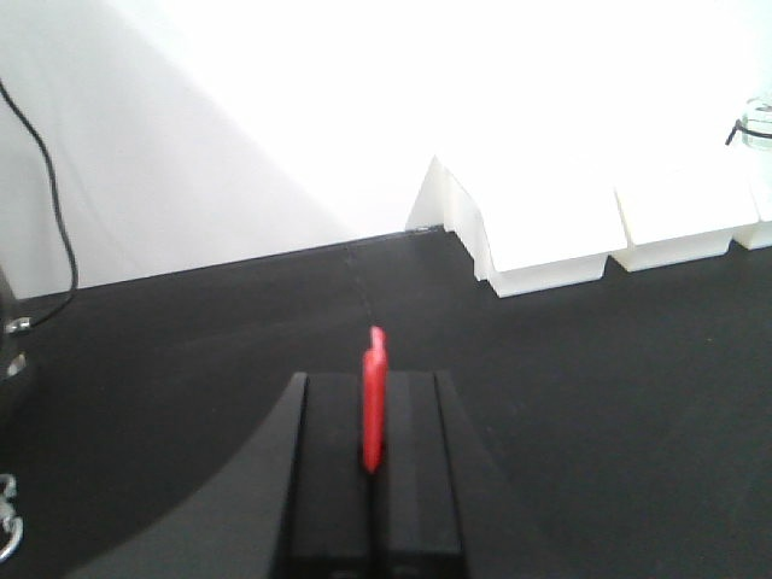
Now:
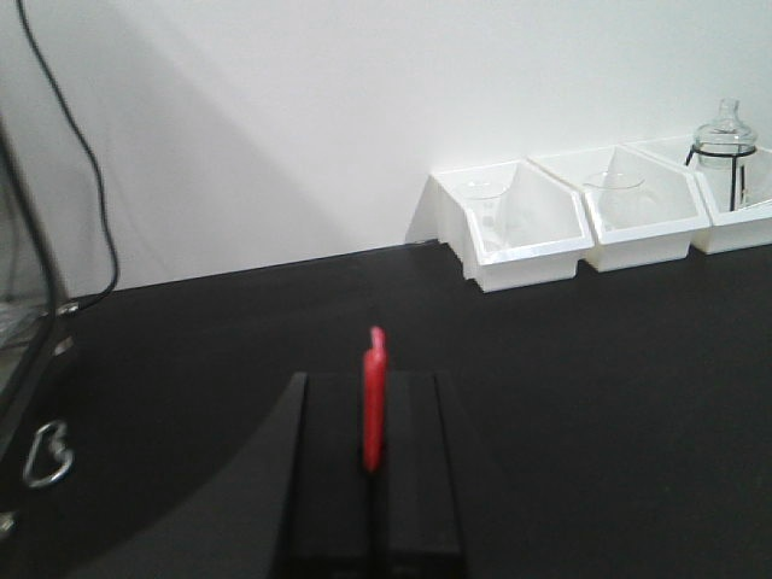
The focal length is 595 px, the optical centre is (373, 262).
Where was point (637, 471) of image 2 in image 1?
[697, 554]
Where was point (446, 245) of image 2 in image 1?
[454, 234]
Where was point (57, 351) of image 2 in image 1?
[10, 372]
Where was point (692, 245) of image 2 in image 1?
[734, 240]
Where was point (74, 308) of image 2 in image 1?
[26, 324]
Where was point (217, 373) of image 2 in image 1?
[195, 405]
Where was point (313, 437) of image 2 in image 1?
on the gripper
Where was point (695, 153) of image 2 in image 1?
[739, 131]
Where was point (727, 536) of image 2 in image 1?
out of view
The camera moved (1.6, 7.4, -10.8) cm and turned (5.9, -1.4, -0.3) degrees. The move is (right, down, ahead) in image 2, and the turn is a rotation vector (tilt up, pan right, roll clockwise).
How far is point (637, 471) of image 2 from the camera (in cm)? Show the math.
Same point in image 1: (697, 554)
Lens distortion: small
Corrected for the turn = (697, 554) rotated by (-5.9, 1.4, 0.3) degrees = (734, 641)
Disparity in y = 641 - 471 = 170 px
Pixels from centre = 641 - 262 = 379 px
Depth = (focal length * move down - pixels from centre * move ahead) / disparity = (595 * 7.4 - 379 * (-10.8)) / 170 = (4403 - (-4093.2)) / 170 = 8496.2 / 170 = 50.0 cm
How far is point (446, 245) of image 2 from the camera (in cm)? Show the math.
Same point in image 1: (454, 234)
Lens distortion: small
Corrected for the turn = (454, 234) rotated by (-5.9, 1.4, 0.3) degrees = (469, 296)
Disparity in y = 296 - 245 = 51 px
Pixels from centre = 296 - 262 = 34 px
Depth = (focal length * move down - pixels from centre * move ahead) / disparity = (595 * 7.4 - 34 * (-10.8)) / 51 = (4403 - (-367.2)) / 51 = 4770.2 / 51 = 93.5 cm
